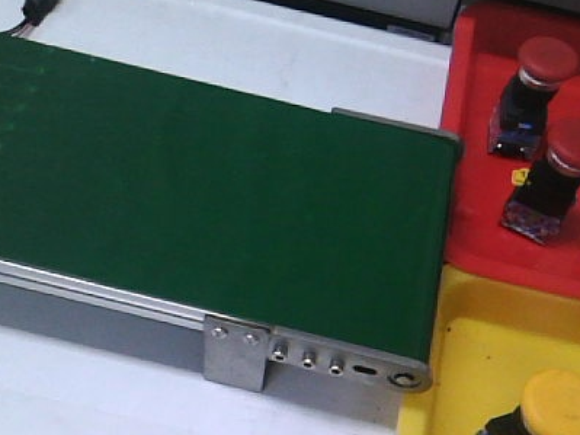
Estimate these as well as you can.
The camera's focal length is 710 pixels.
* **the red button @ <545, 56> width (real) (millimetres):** 35
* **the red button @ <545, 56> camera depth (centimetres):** 45.0
